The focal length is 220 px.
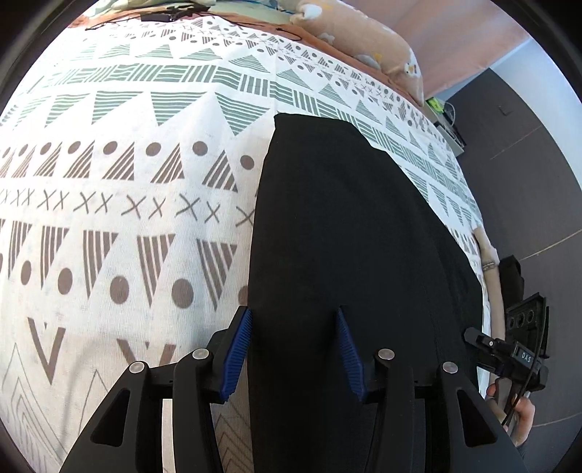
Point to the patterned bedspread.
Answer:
[120,204]

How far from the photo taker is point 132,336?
101 mm

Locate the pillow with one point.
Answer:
(367,39)

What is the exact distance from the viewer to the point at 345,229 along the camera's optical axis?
0.156 metres

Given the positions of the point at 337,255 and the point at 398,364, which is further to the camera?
the point at 337,255

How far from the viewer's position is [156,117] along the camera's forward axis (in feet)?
0.527

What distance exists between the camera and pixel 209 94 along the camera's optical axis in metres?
0.200

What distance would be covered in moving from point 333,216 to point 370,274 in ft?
0.158

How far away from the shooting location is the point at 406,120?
45.9 cm

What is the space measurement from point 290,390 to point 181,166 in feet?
0.574

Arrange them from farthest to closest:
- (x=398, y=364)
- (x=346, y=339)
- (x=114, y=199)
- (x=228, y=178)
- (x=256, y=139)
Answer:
(x=256, y=139) → (x=228, y=178) → (x=114, y=199) → (x=346, y=339) → (x=398, y=364)

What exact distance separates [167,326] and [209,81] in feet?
0.923

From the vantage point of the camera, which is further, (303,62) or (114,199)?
(303,62)

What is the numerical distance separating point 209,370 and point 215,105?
24.7cm

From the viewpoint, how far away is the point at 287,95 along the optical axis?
0.868 ft

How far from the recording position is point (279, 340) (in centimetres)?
11.1

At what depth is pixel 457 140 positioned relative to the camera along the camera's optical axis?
111.8 cm

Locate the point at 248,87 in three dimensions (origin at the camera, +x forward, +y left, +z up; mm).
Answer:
(235, 59, 221)

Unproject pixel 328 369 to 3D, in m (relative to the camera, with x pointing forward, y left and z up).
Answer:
(0.109, -0.020, -0.064)
